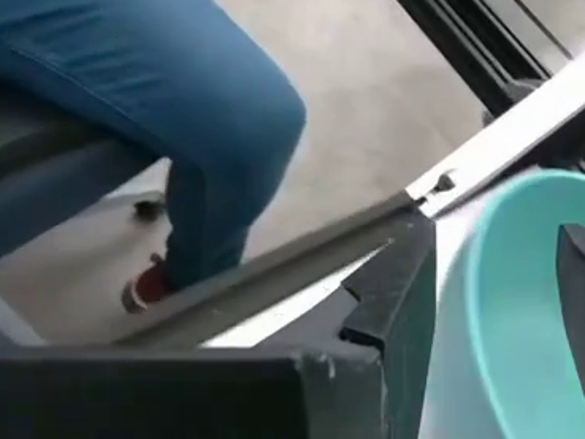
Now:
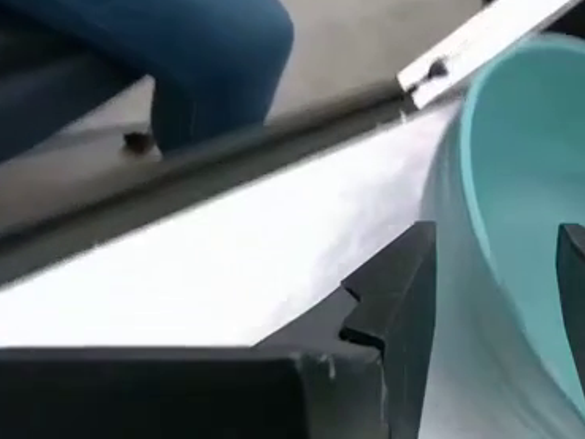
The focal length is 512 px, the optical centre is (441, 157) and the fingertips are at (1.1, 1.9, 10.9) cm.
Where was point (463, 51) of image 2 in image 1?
[467, 166]
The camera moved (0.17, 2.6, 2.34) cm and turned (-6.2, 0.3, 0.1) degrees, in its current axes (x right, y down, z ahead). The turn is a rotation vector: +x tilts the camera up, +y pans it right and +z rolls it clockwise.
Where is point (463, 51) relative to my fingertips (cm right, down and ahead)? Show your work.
Match in image 1: (467, 166)
Lens distortion: small
Corrected for the turn = (467, 166) rotated by (6.2, -0.3, -0.1) degrees = (464, 110)
Disparity in y = 110 - 51 = 59 px
Pixels from centre = 110 - 157 = -47 px
Depth = (focal length × move down - pixels from centre × move ahead) / disparity = (512 × 2.6 - (-47) × 2.34) / 59 = (1331.2 - (-109.98)) / 59 = 1441.18 / 59 = 24.4 cm
Right of the camera = (x - centre x) × depth / focal length = (463 - 441) × 24.4 / 512 = 1.0 cm
Down from the camera = (y - centre y) × depth / focal length = (51 - 157) × 24.4 / 512 = -5.1 cm
Offset = (right, down, depth) - fingertips = (1.0, -5.1, 24.4) - (1.1, 1.9, 10.9) = (-0.1, -7.0, 13.5) cm
If I closed now, would that point be between the fingertips? no
